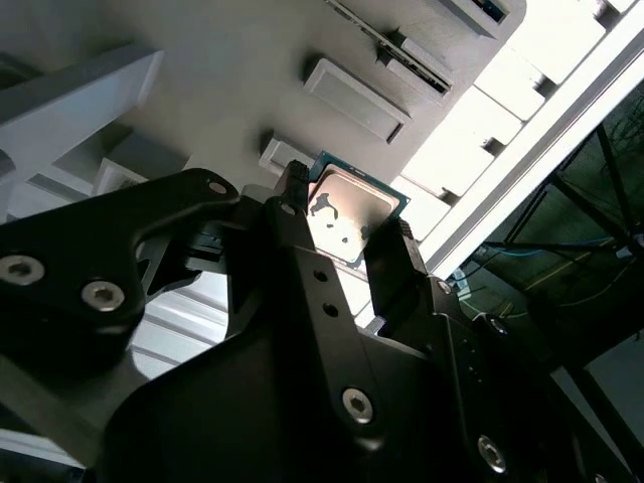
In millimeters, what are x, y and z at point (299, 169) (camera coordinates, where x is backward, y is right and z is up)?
(-142, -8, 25)

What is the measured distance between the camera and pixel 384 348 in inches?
3.46

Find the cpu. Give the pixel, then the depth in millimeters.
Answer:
(354, 206), 145 millimeters

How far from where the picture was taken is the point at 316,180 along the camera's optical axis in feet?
0.46

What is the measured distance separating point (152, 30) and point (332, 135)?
0.10m

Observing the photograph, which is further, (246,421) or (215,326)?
(215,326)

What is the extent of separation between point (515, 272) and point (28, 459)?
132.0cm

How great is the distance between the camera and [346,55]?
0.654 ft

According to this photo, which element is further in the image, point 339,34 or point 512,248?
point 512,248

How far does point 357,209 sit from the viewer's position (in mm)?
146

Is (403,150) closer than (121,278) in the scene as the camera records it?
No

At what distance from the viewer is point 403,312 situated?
0.411 ft

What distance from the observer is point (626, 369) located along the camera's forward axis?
1041mm

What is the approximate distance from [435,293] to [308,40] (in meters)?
0.14

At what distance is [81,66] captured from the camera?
0.482 ft

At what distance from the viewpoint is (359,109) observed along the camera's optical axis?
205 mm

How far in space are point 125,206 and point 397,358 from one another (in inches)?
2.66

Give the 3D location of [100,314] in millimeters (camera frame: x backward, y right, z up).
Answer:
(-62, -34, -12)
